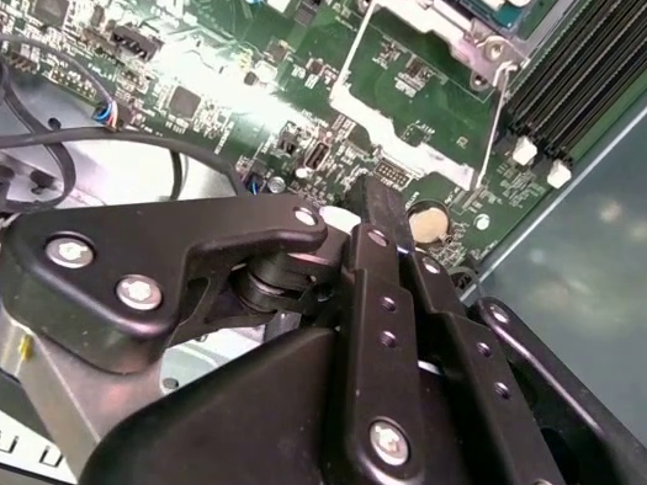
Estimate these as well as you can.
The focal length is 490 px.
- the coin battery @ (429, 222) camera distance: 0.23 meters
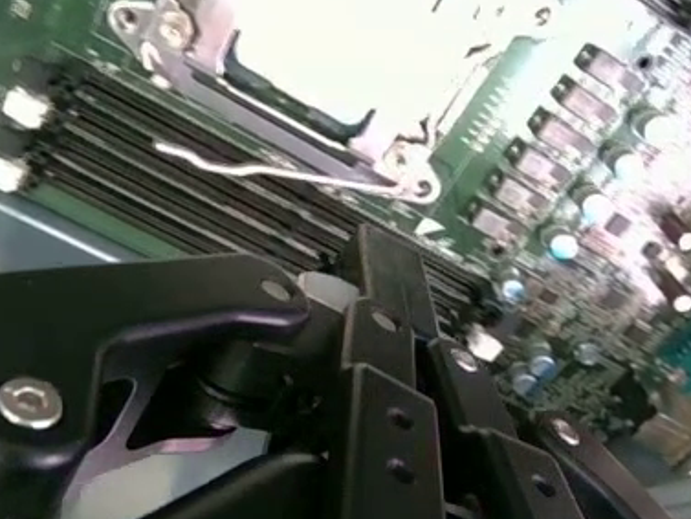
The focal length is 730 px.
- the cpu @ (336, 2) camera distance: 0.19 meters
